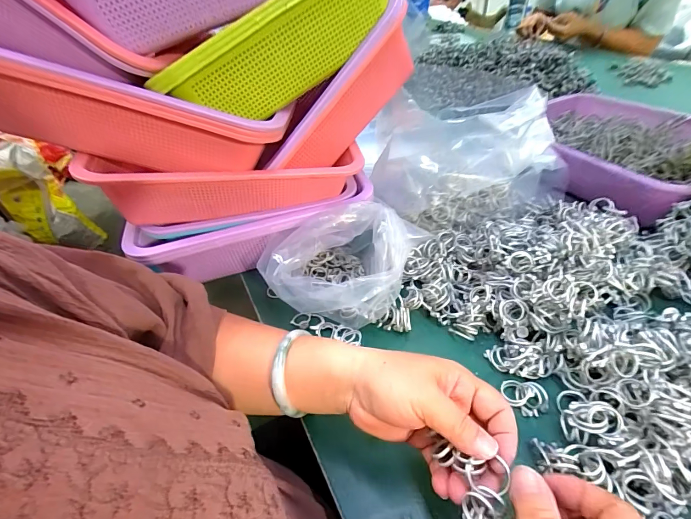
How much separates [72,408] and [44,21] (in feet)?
0.992

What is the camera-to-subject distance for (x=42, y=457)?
129 millimetres

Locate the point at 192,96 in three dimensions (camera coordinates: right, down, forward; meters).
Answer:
(-0.141, -0.150, 0.321)

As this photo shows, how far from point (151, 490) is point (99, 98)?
30.3 centimetres

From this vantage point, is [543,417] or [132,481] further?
[543,417]

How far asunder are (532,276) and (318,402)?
24.4 cm

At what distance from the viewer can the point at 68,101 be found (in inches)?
12.06

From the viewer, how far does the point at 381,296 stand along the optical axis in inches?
14.58

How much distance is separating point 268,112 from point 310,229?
13.0 centimetres

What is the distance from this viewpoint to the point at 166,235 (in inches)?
15.95

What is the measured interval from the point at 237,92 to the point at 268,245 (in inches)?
6.73

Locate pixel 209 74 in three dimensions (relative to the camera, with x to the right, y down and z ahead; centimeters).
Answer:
(-12.2, -16.6, 31.3)

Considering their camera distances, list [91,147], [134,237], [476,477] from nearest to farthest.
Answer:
[476,477]
[91,147]
[134,237]

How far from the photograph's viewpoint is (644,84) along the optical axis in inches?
33.95

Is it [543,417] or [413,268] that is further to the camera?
[413,268]

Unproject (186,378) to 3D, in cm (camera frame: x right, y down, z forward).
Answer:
(-10.4, 7.7, 22.8)

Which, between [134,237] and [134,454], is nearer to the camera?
[134,454]

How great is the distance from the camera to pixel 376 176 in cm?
47.1

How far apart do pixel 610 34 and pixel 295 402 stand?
154.4cm

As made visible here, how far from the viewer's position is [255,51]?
31.0 centimetres

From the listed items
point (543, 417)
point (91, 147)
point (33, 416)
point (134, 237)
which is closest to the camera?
point (33, 416)

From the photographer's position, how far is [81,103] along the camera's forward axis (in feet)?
1.007

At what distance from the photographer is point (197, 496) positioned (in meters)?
0.155
